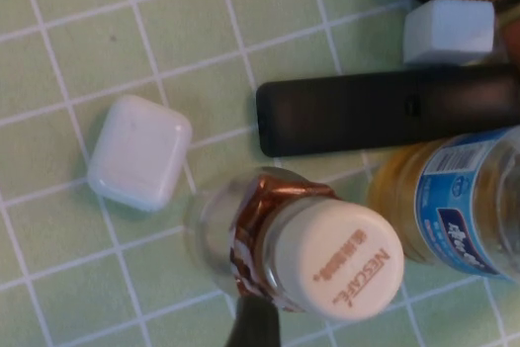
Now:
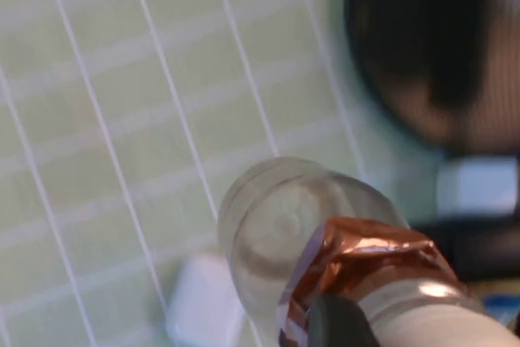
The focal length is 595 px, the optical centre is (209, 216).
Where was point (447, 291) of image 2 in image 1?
moved
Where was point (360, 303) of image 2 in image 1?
moved
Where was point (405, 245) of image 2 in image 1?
moved
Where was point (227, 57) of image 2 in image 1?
out of view
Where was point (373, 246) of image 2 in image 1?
moved
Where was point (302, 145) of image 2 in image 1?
out of view
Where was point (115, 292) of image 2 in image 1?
[24, 135]
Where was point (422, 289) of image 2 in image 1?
moved
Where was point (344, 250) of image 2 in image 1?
moved
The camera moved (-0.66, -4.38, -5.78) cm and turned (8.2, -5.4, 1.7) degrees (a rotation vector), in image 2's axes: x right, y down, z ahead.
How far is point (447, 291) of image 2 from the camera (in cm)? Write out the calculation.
Match in image 1: it moved, so can't triangulate
Estimated depth ≈ 12.6 cm
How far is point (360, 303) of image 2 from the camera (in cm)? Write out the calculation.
Match in image 1: it moved, so can't triangulate
Estimated depth ≈ 13.0 cm
